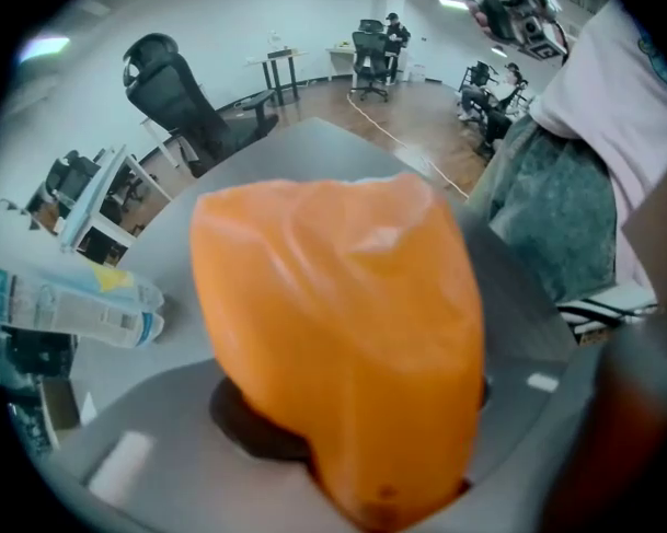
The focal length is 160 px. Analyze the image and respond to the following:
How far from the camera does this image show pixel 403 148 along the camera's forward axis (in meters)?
1.551

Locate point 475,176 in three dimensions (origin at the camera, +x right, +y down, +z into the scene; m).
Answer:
(1.676, -1.054, 1.406)

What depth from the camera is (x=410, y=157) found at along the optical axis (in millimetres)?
1495

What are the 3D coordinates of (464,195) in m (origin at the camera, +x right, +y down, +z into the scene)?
(1.329, -0.717, 1.309)

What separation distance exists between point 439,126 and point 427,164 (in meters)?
1.314

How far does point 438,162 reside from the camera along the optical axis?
1472mm

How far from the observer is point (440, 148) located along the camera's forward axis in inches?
61.97

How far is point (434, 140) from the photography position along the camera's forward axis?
1633 mm

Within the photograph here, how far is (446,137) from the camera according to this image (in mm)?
1685

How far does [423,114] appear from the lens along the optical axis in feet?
6.332

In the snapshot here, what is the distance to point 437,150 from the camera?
155.2cm

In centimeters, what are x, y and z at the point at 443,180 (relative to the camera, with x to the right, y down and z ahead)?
(112.6, -89.0, 137.8)

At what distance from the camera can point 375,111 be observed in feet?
6.280

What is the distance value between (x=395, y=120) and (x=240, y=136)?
7.471 ft
